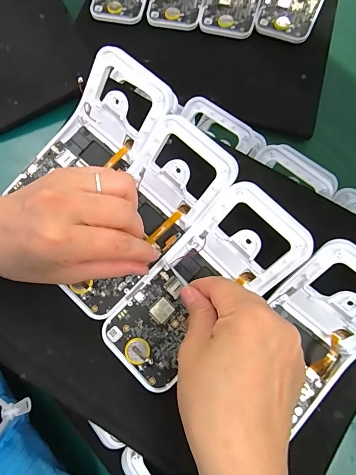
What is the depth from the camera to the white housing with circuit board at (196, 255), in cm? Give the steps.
Edges: (120, 361), (283, 208)
Physical span across the view ≈ 18.1 cm
Span in the image = √((283 − 120)² + (361 − 208)²) = 224 px
Focal length ≈ 340 px
Distance from the camera = focal length × physical span / span in the image = 340 × 18.1 / 224 = 27.5 cm
